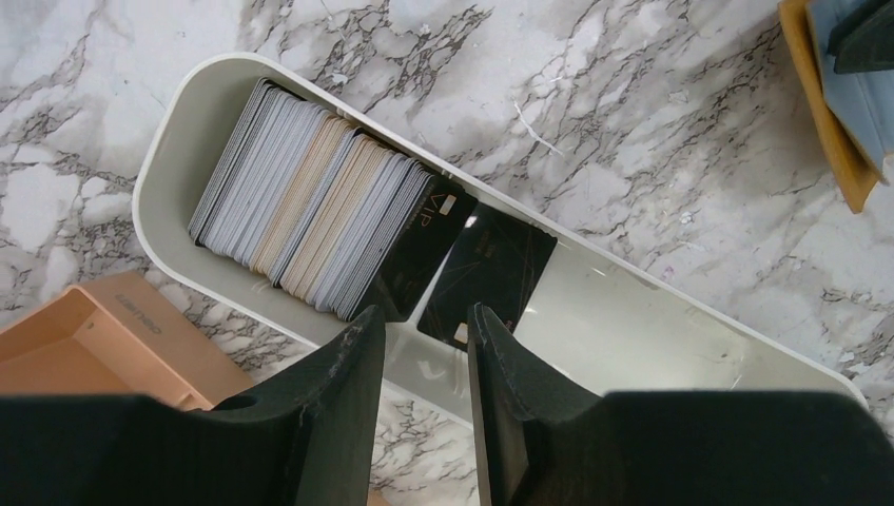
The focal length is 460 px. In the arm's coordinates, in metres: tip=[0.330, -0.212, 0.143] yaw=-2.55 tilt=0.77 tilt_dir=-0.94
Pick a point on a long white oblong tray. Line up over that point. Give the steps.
Long white oblong tray: at (622, 332)
Where the gripper would land: (444, 269)
Offset right in the image ≈ 0.109 m
Offset up in the image ≈ -0.039 m
Image right, in the arm's axes = (cos(yaw), sin(yaw)) = (cos(-2.55), sin(-2.55)) = (-0.830, -0.558)
Image up, in the arm's axes = (-sin(yaw), cos(yaw)) = (0.558, -0.830)
Move = offset right * image right + offset up * image up = 0.109 * (-0.830, -0.558) + (-0.039) * (0.558, -0.830) = (-0.112, -0.028) m
New position = tip + move = (0.330, -0.212) + (-0.112, -0.028) = (0.218, -0.240) m
Length of the move = sqrt((-0.112)^2 + (-0.028)^2) = 0.115 m
Lined up before the move (within 0.02 m)? 0.115 >= 0.02, so no
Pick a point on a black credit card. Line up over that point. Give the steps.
Black credit card: at (501, 252)
Where the gripper would land: (444, 269)
Offset right in the image ≈ 0.033 m
Offset up in the image ≈ 0.010 m
Image right, in the arm's axes = (cos(yaw), sin(yaw)) = (cos(-2.55), sin(-2.55)) = (-0.830, -0.558)
Image up, in the arm's axes = (-sin(yaw), cos(yaw)) = (0.558, -0.830)
Move = offset right * image right + offset up * image up = 0.033 * (-0.830, -0.558) + 0.010 * (0.558, -0.830) = (-0.022, -0.027) m
New position = tip + move = (0.330, -0.212) + (-0.022, -0.027) = (0.308, -0.239) m
Length of the move = sqrt((-0.022)^2 + (-0.027)^2) = 0.035 m
Lined up before the move (within 0.02 m)? 0.035 >= 0.02, so no
